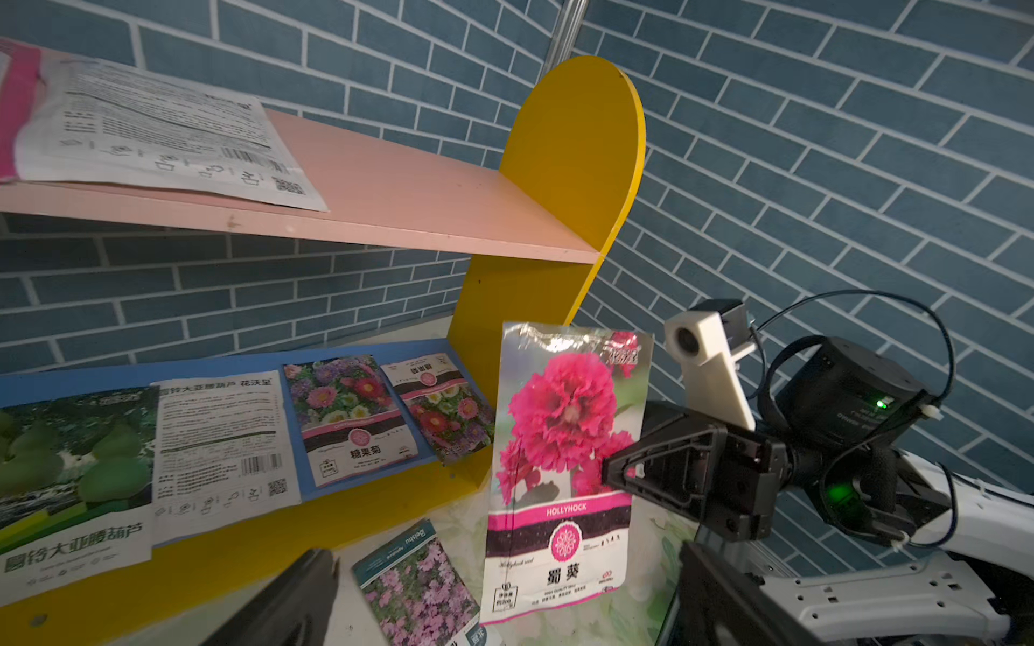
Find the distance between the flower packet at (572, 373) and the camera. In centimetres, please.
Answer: ~22.3 centimetres
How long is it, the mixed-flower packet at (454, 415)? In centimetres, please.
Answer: ~16.1 centimetres
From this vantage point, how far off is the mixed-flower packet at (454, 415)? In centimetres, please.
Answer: ~49.5 centimetres
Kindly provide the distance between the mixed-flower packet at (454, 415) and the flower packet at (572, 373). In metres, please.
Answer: ~0.303 metres
